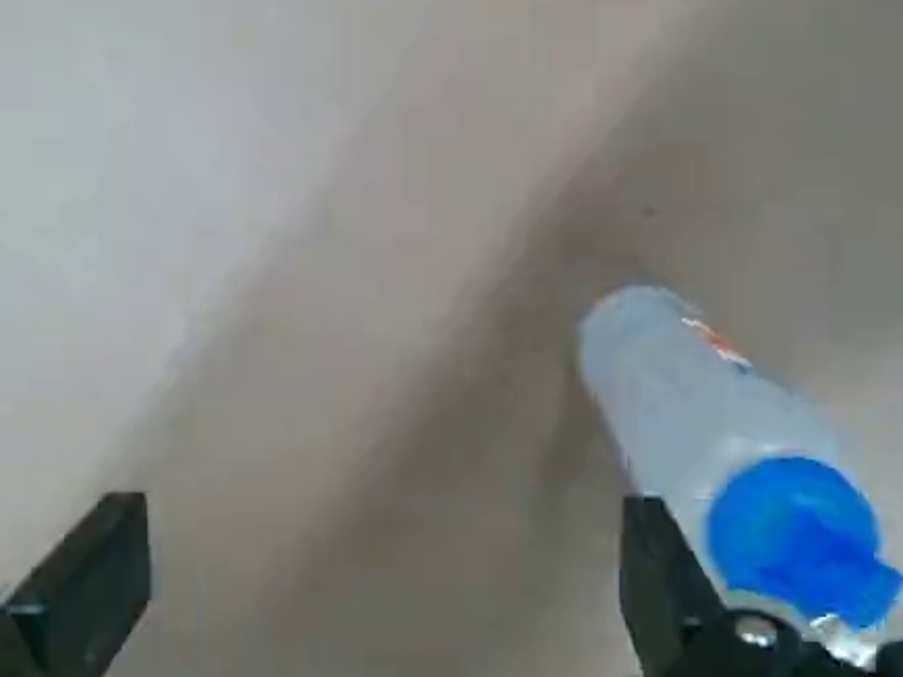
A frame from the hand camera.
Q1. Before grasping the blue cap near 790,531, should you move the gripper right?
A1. yep

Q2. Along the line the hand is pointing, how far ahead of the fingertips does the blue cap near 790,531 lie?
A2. ~0.123 m

